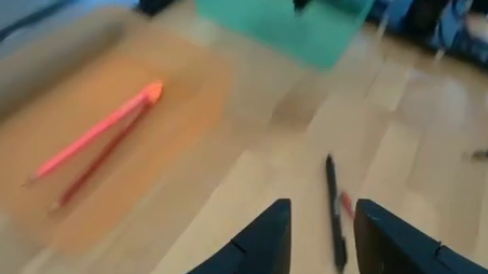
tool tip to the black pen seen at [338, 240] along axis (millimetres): 215
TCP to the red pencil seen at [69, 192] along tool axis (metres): 0.214
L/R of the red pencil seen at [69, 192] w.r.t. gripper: left
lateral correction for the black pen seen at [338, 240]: right
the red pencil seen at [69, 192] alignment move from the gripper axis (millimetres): 232 left, 94 down
